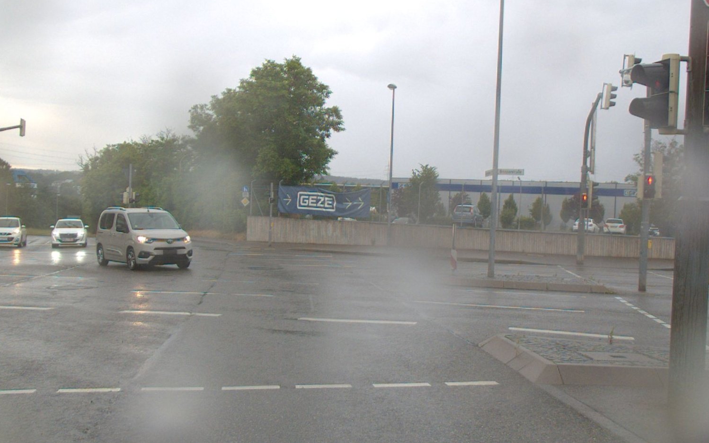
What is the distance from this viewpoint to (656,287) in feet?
65.4

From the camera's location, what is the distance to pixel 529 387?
281 inches

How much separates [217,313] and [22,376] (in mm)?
5149

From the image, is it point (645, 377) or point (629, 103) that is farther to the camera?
point (645, 377)

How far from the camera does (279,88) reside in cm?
4675

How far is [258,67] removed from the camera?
162 feet

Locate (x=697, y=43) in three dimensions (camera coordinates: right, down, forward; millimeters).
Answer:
(2849, -1408, 6433)

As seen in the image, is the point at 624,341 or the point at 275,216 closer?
the point at 624,341

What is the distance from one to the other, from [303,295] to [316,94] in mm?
39546

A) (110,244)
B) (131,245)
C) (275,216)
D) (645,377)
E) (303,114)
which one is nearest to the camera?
(645,377)

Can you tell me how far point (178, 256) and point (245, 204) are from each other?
24.5 meters

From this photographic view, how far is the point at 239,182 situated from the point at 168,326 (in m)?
40.8

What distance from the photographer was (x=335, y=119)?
169 ft

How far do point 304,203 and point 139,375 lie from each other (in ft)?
120

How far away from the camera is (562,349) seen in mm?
8443

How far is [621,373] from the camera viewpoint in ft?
24.8

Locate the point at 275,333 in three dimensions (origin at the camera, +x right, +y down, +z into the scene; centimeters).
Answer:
(-105, 141, 1012)

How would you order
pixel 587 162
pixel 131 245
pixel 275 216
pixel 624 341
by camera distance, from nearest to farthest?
pixel 624 341, pixel 131 245, pixel 587 162, pixel 275 216

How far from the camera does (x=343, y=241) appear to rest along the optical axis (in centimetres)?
4177

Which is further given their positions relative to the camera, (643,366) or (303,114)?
(303,114)

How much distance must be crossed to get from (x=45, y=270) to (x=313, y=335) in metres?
15.0

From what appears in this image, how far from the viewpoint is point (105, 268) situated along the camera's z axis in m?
22.8

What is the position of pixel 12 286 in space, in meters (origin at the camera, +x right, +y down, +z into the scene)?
(-7.79, 1.41, 17.17)
